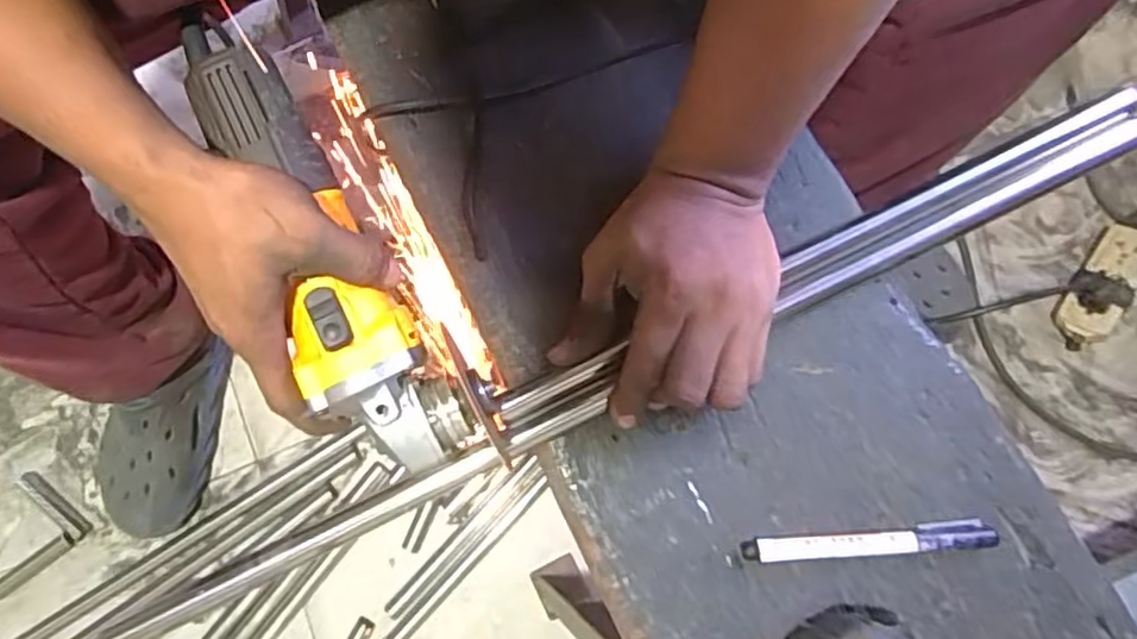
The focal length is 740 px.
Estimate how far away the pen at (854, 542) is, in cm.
40.8
